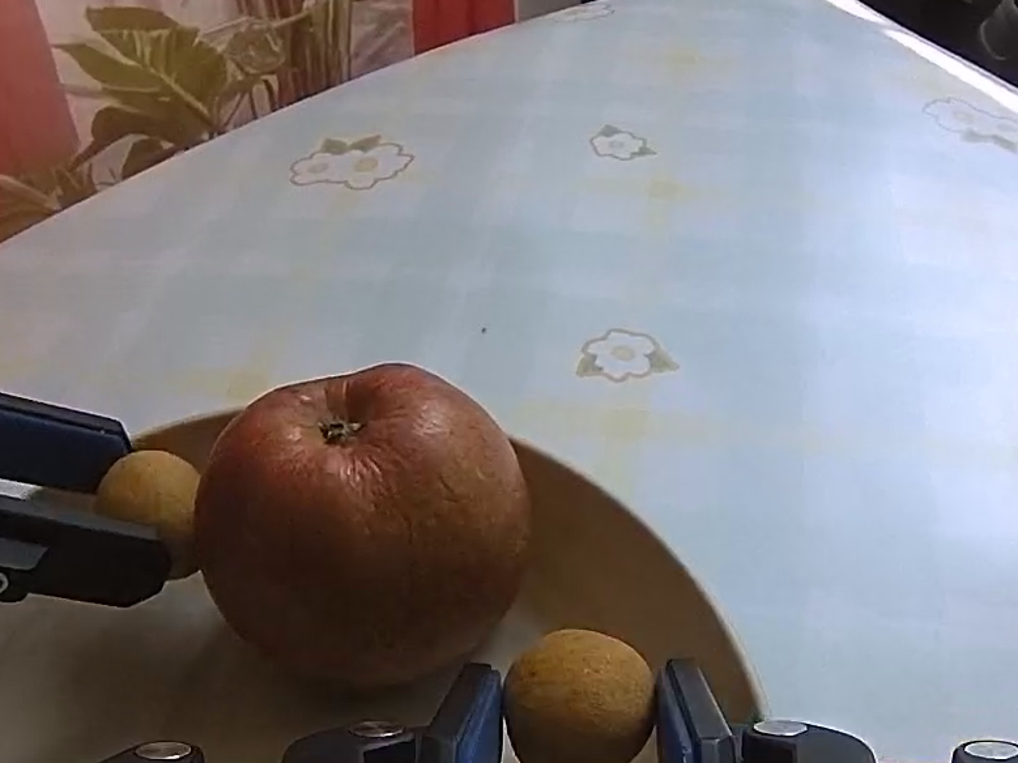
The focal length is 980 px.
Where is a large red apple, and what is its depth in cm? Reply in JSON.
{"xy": [358, 508], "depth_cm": 16.5}
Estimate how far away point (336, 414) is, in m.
0.18
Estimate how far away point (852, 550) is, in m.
0.23
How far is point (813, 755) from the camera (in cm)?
9.5
